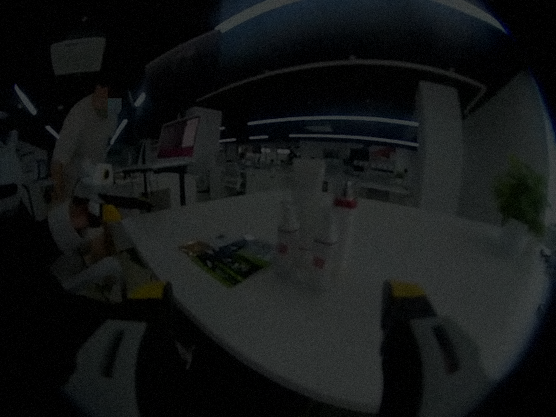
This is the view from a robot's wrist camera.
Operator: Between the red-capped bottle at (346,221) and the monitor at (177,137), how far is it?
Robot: 93.4 centimeters
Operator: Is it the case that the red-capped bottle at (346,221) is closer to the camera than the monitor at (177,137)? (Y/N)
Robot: Y
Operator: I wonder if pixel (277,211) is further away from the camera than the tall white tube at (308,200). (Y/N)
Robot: Y
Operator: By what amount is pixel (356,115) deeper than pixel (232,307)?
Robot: 397.9 centimeters
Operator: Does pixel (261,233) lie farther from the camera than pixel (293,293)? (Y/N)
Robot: Y
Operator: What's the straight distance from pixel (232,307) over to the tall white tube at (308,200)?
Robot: 19.8 centimeters
